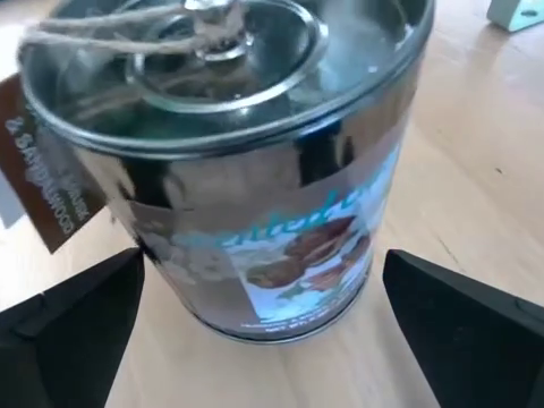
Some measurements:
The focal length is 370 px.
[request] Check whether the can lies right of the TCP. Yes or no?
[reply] No.
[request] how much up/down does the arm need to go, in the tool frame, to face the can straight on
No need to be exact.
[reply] 46 mm up.
